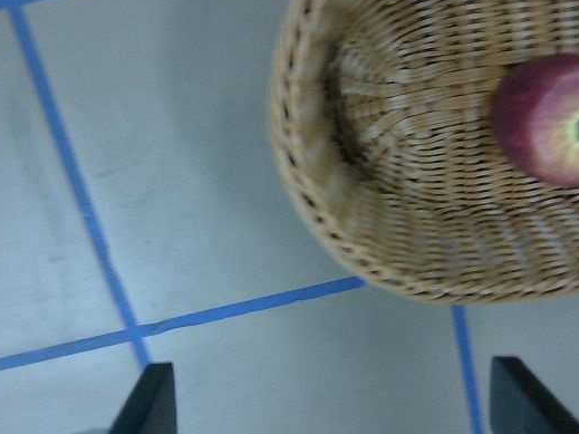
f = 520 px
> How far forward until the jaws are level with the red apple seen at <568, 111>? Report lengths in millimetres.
120 mm
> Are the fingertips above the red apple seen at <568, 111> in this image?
No
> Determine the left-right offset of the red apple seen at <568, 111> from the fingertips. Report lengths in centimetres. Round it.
Right 13 cm
